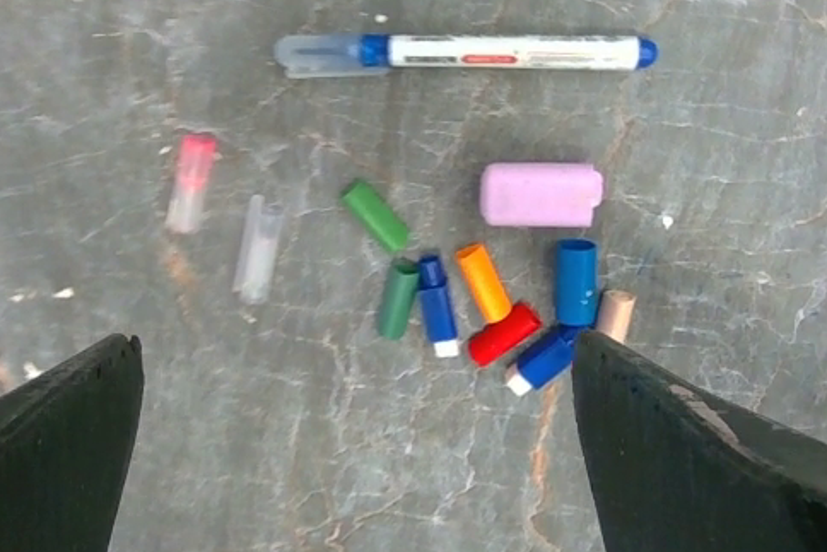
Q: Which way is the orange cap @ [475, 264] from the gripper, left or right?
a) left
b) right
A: b)
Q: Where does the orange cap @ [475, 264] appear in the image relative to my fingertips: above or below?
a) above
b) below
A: a)
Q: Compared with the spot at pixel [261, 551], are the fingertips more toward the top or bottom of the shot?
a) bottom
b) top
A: b)
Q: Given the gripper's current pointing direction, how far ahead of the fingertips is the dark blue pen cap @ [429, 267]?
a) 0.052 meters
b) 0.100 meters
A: b)
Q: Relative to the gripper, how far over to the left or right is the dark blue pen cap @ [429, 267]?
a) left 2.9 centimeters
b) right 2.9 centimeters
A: b)
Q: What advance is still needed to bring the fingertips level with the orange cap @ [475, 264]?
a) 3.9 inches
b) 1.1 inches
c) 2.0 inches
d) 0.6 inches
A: a)
